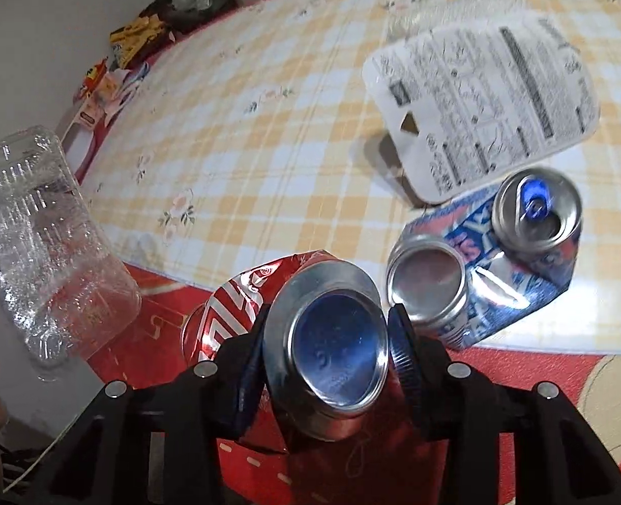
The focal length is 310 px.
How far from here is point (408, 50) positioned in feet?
0.533

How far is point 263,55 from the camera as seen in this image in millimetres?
394

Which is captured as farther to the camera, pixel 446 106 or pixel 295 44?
pixel 295 44

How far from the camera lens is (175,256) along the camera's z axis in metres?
0.310

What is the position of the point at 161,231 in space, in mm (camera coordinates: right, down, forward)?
(-175, -22, 340)

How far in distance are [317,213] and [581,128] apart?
219 mm

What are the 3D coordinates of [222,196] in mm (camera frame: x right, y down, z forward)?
(-90, -56, 306)

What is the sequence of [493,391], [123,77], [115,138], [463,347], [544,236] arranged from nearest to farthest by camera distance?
[493,391] → [544,236] → [463,347] → [115,138] → [123,77]

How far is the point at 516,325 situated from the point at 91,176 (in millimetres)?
803

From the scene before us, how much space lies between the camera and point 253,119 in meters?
0.334

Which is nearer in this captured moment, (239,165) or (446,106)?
(446,106)

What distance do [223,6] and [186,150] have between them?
1110 millimetres

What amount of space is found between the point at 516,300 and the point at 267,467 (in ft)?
0.654

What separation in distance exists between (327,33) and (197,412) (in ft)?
1.417

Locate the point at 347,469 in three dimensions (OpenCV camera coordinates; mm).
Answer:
(21, 139, 164)

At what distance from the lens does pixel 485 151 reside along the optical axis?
0.584 feet

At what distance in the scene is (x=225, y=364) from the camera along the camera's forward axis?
85 millimetres

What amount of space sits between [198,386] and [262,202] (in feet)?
0.716

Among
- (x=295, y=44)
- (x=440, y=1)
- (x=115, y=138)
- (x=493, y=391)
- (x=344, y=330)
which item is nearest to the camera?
(x=493, y=391)

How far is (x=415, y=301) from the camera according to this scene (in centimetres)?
17.0

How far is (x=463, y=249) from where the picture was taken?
0.172 metres

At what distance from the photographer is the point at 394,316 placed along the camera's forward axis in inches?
4.24

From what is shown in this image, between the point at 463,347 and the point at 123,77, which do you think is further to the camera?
the point at 123,77
